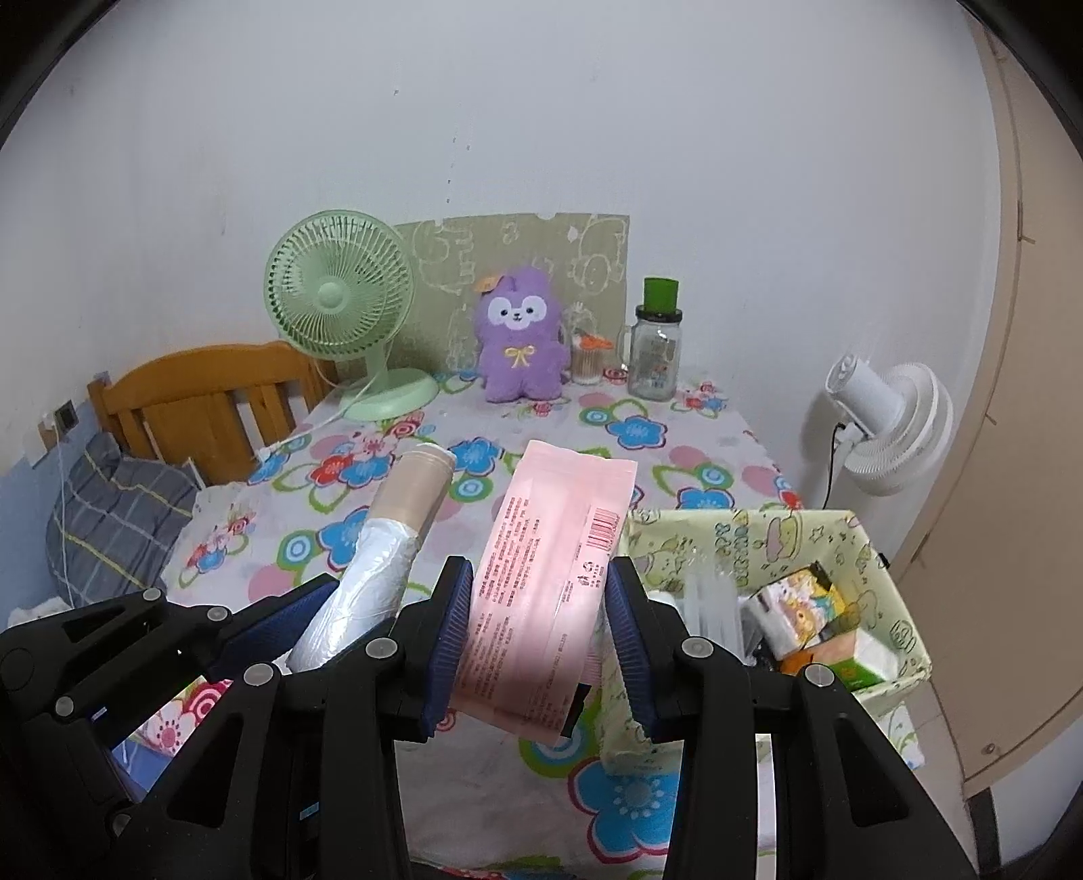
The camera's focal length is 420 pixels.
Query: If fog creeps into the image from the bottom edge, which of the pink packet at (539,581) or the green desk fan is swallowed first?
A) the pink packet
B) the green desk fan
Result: A
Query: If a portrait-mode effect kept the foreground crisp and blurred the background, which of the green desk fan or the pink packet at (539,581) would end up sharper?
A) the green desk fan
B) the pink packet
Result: B
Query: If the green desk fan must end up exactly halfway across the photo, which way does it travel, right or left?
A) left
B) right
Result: B
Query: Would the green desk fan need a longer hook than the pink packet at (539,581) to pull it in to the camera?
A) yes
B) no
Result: A
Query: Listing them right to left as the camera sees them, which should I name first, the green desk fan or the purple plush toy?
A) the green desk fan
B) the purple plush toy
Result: B
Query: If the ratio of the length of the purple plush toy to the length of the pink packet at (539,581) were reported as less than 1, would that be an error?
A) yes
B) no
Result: A
